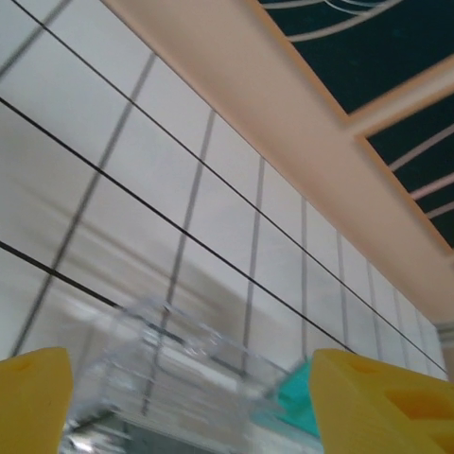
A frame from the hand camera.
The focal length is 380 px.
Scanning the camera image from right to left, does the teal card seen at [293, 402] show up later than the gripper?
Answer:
no
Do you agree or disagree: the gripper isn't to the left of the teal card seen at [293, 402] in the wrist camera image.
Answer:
disagree
